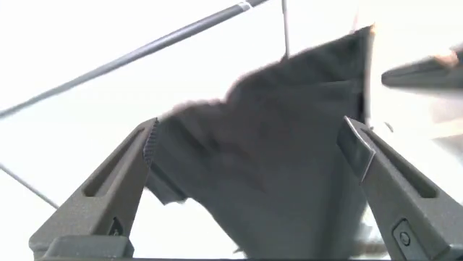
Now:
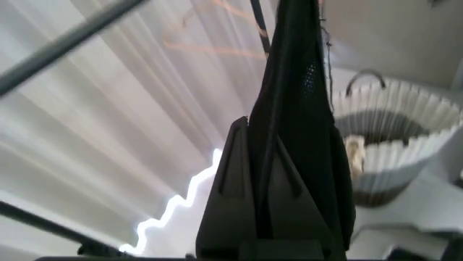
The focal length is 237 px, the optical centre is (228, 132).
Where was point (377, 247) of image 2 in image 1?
out of view
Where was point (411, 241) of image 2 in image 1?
out of view
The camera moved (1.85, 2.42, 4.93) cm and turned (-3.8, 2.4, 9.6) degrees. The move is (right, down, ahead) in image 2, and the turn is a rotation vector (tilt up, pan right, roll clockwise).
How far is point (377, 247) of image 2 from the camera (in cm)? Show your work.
In image 1: out of view, so can't triangulate
Depth by eye ≈ 94.9 cm
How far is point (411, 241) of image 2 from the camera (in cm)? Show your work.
In image 1: out of view, so can't triangulate
Depth by eye ≈ 75.9 cm
